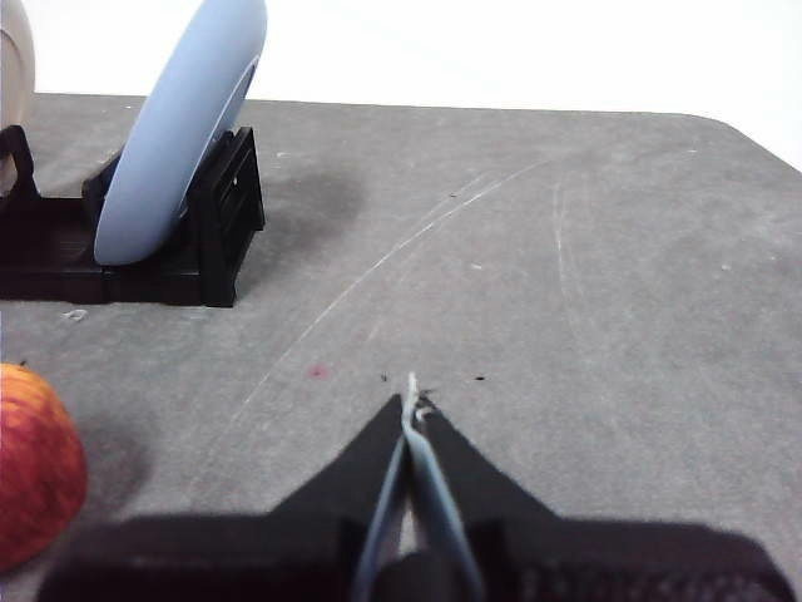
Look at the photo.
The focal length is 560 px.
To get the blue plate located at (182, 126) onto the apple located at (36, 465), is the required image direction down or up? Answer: down
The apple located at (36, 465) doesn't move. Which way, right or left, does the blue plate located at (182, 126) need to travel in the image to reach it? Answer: left
